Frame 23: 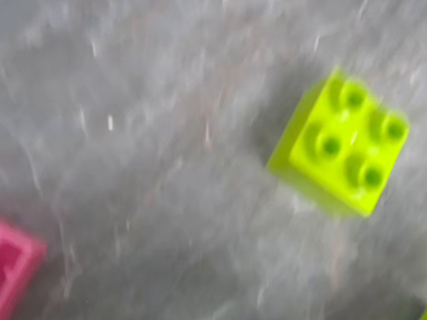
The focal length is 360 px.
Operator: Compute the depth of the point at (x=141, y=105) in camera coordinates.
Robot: 11.9 cm.
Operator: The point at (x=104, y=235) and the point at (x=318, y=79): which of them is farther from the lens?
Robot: The point at (x=318, y=79).
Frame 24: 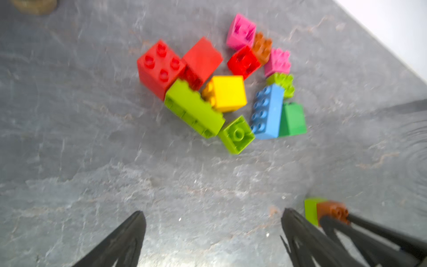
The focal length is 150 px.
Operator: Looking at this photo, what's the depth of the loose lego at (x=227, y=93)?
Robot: 16.8 cm.
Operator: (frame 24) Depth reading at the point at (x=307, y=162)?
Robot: 24.6 cm.
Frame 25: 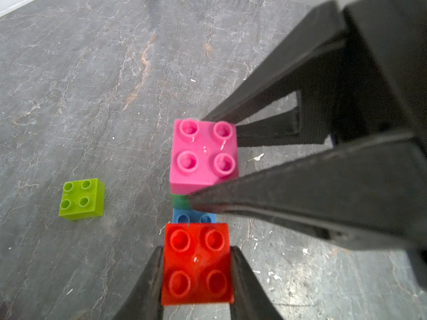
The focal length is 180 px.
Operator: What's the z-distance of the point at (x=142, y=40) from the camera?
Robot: 31.0 cm.
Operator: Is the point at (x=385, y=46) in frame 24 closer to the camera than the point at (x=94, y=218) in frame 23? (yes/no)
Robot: No.
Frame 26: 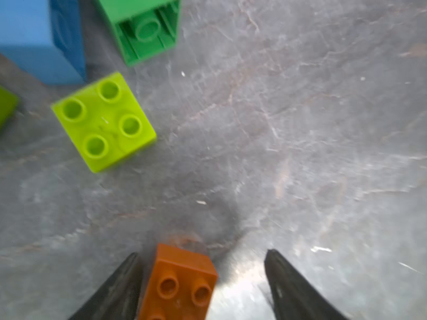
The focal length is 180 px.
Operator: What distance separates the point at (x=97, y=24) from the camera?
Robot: 9.3 cm.
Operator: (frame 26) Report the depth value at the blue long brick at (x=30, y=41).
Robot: 6.0 cm.
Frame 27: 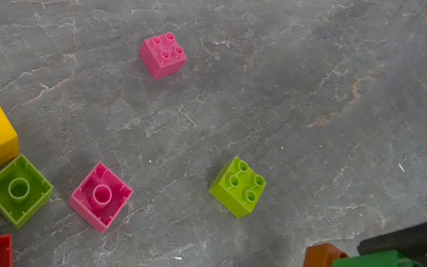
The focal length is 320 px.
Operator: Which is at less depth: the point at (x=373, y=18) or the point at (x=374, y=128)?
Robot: The point at (x=374, y=128).
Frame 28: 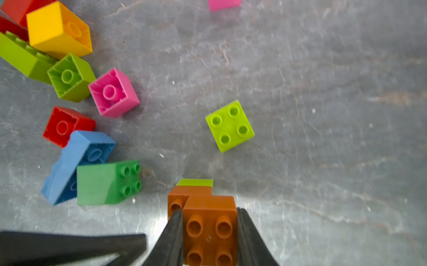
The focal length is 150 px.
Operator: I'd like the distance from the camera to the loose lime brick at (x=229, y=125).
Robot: 12.6 cm.
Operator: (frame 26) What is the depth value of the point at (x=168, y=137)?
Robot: 10.2 cm.
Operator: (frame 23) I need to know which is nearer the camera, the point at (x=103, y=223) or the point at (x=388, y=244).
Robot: The point at (x=103, y=223).
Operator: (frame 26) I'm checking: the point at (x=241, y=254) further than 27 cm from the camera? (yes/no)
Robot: No.
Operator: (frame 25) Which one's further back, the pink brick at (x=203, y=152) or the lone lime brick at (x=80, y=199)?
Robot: The lone lime brick.
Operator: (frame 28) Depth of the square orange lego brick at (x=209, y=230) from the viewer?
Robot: 8.4 cm.
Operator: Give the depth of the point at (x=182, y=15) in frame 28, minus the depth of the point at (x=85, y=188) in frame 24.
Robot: 2.1 cm.
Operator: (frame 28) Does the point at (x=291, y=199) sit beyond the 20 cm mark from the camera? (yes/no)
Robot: No.
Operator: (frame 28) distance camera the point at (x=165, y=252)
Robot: 6.1 cm.
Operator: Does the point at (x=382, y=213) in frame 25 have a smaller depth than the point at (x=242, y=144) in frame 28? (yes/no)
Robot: Yes.
